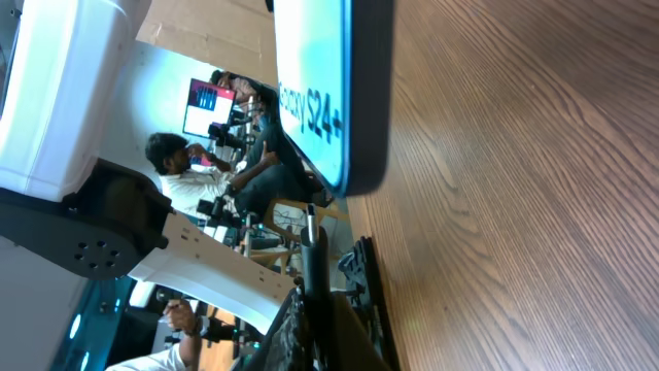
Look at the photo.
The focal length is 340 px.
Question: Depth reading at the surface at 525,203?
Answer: 32.7 centimeters

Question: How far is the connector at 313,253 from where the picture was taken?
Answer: 8.3 centimeters

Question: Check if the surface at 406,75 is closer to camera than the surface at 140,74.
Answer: yep

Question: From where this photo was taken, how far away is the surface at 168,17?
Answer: 63.7 centimeters

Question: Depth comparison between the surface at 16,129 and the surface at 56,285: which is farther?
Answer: the surface at 56,285

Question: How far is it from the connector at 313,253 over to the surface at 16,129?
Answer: 30.7 centimeters

